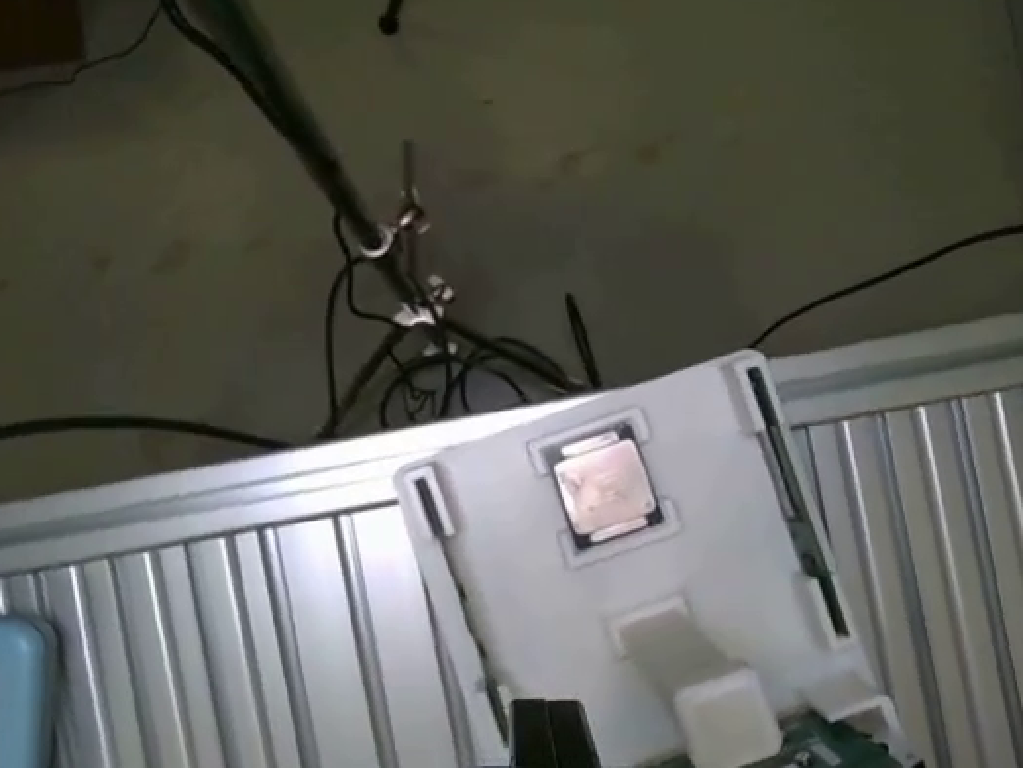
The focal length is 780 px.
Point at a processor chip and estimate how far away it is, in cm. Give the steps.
Pixel: (599, 470)
Endpoints: (589, 438), (620, 536)
Size in the image = sqrt((620 - 589)**2 + (536 - 438)**2) = 103 px
True size ~ 5.0 cm
Depth = focal length * true size / size in the image = 780 * 5.0 / 103 = 37.9 cm
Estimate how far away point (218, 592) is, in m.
0.40
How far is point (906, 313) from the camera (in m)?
1.26
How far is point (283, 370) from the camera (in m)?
1.25
